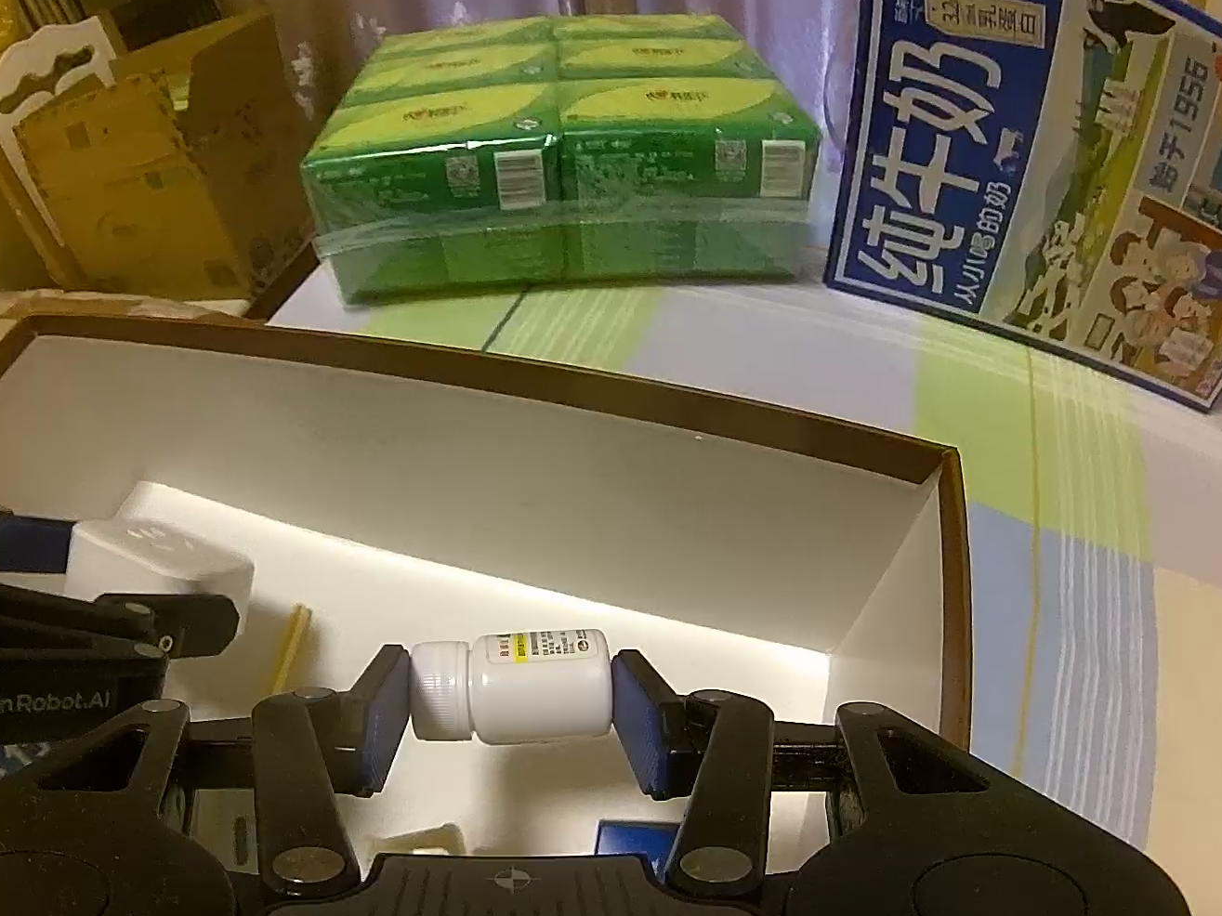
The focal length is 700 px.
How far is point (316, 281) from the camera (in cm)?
41.1
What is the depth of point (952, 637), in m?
0.122
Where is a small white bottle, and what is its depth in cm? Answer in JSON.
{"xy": [520, 687], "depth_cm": 13.3}
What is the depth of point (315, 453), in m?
0.240
